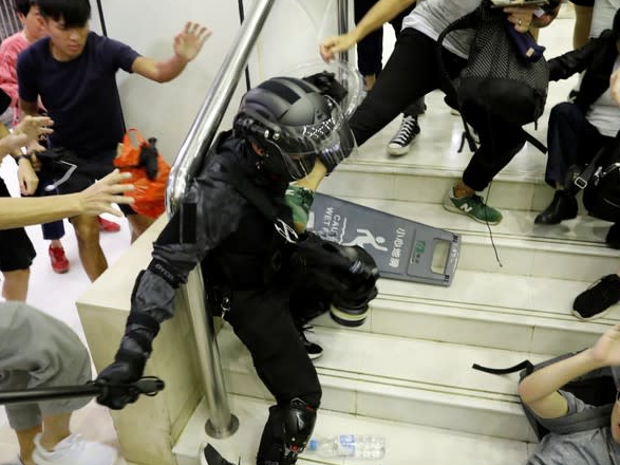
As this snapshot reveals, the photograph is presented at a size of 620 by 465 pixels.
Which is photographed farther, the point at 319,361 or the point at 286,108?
the point at 319,361

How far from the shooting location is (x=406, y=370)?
2226 millimetres

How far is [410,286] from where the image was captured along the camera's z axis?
242 centimetres

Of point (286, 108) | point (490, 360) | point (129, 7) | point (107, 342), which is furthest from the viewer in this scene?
point (129, 7)

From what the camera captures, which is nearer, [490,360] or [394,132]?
[490,360]

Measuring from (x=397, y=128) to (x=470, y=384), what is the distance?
1564 mm

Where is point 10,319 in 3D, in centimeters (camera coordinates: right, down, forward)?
(-89, 26, 164)

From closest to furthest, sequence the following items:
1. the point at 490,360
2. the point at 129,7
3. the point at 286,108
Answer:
the point at 286,108
the point at 490,360
the point at 129,7

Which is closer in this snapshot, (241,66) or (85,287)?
(241,66)

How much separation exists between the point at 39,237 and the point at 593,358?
331 centimetres

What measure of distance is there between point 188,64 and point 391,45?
2157 mm

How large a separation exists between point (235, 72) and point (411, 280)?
3.74 feet

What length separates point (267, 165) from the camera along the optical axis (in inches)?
64.3

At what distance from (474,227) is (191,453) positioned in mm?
1542

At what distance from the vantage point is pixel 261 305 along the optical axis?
184 cm

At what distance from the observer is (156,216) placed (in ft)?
7.57

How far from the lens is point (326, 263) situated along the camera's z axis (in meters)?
1.87

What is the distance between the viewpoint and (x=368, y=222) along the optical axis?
255 cm

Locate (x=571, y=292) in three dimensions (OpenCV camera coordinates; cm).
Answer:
(110, 25, 236)

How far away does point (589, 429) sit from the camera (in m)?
1.79

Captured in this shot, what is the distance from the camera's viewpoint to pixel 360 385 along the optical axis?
2168 millimetres

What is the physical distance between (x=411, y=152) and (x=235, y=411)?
5.15 feet

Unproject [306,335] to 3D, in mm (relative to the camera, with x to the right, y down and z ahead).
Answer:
(-13, 437, 2372)
